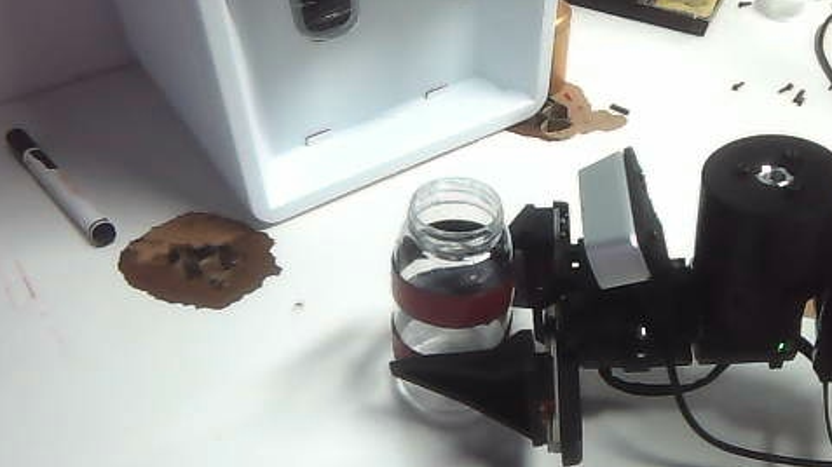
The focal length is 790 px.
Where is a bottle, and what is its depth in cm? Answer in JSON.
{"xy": [452, 293], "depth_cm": 36.6}
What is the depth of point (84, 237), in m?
0.547
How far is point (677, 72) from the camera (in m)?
0.678
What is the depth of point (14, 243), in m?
0.545
